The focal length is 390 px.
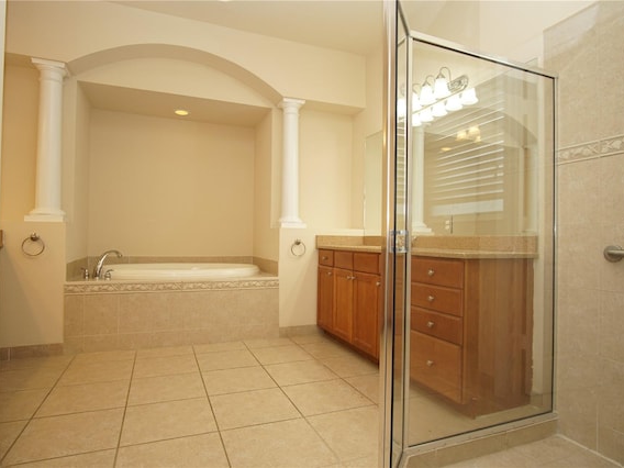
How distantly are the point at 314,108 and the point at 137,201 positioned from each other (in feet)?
6.57

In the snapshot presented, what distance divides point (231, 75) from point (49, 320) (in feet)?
7.96

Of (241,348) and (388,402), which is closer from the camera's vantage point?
(388,402)

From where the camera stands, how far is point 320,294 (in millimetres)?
3420

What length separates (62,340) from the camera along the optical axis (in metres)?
2.77

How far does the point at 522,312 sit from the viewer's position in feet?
5.66

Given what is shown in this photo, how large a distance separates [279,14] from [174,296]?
235 centimetres

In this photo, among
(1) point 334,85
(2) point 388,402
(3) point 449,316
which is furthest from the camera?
(1) point 334,85

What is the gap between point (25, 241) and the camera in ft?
8.91

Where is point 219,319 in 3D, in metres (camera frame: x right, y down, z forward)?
(-0.74, 0.68, 3.12)

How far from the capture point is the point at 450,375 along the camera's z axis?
1.69 m

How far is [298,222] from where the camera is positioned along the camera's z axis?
11.4 ft

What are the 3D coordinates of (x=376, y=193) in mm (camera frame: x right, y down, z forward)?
(593, -370, 3608)

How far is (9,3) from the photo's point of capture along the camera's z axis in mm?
2717

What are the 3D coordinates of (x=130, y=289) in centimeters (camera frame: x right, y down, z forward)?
(-134, 41, 289)

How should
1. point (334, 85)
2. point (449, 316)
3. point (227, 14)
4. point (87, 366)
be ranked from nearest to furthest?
point (449, 316) → point (87, 366) → point (227, 14) → point (334, 85)

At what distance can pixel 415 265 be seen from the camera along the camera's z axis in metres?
1.49

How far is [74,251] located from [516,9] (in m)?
3.43

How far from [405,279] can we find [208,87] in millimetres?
2797

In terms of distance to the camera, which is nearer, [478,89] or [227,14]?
[478,89]

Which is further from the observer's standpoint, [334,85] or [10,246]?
[334,85]

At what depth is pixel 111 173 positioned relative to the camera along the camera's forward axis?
3.87 metres

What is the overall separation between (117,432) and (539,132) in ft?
7.42
